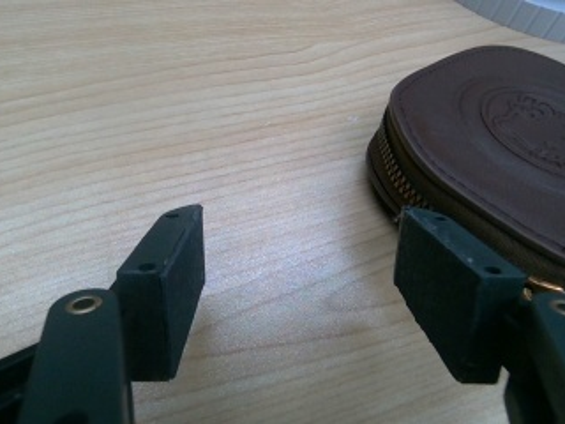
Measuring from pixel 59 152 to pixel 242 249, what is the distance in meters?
0.080

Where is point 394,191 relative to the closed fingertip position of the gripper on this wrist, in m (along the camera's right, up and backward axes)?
(0.031, 0.013, -0.014)

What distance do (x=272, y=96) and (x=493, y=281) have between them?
0.420ft

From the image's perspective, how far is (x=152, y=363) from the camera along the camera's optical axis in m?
0.069

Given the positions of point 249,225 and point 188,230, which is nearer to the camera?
point 188,230

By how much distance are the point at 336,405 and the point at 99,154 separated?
4.63 inches

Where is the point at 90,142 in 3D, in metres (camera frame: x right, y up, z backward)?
(-0.074, 0.027, -0.143)

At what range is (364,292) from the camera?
0.124 m

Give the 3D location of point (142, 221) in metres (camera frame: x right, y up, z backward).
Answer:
(-0.048, -0.003, -0.127)

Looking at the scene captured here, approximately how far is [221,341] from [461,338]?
64 mm

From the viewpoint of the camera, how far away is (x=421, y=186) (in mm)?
117

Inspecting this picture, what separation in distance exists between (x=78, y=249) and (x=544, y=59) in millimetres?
189

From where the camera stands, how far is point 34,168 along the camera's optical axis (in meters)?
0.133

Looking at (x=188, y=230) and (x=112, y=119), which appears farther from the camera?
(x=112, y=119)

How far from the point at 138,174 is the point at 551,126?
0.144m

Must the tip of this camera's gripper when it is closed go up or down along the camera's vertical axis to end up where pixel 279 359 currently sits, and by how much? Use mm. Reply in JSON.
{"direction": "down", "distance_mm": 35}

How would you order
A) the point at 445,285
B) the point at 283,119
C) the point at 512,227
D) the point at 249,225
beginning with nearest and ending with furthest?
1. the point at 445,285
2. the point at 512,227
3. the point at 249,225
4. the point at 283,119

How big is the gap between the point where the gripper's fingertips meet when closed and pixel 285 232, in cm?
2.0

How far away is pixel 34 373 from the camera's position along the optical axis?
0.157ft

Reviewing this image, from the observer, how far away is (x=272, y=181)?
0.474 ft

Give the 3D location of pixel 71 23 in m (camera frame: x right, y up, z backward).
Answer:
(-0.105, 0.094, -0.184)

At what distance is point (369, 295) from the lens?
0.404ft

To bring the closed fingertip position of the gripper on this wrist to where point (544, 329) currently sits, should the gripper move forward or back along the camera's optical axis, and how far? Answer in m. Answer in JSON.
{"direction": "back", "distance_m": 0.053}

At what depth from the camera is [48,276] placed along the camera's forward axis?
0.112m

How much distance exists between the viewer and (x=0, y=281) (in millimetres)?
109

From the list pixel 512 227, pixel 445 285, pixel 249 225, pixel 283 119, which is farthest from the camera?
pixel 283 119
